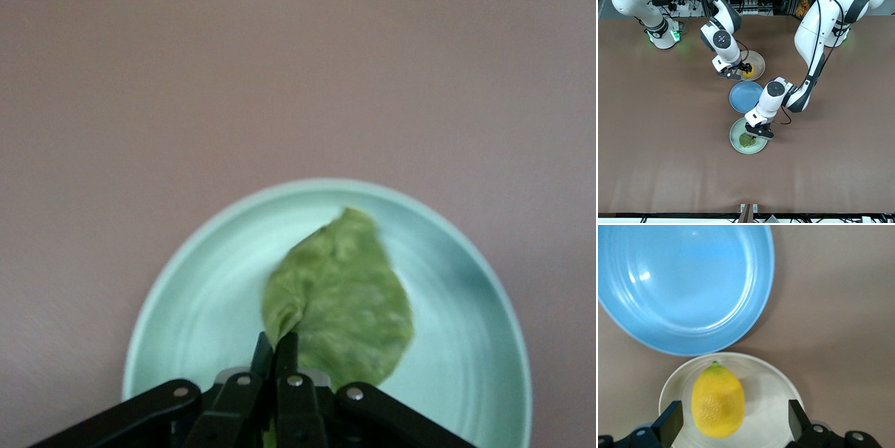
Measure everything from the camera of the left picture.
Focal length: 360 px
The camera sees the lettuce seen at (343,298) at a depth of 16.7 cm.
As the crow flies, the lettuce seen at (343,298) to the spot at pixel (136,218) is 11.7 cm.
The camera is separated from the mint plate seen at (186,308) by 17.4 cm.
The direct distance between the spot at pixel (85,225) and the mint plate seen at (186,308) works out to 7.1 cm.
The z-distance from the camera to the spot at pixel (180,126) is 20.8 cm.
